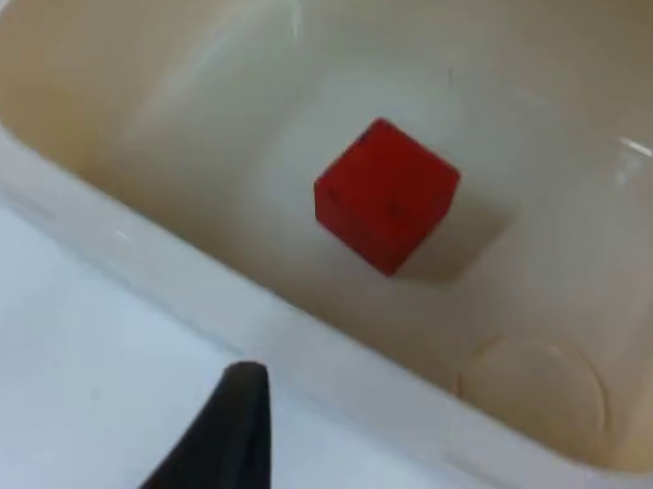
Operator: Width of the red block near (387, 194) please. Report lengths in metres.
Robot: About 0.059 metres
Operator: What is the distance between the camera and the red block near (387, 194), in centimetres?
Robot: About 35.5 centimetres
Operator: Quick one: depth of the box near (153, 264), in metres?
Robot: About 0.255 metres
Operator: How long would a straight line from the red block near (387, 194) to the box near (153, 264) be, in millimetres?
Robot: About 136 millimetres
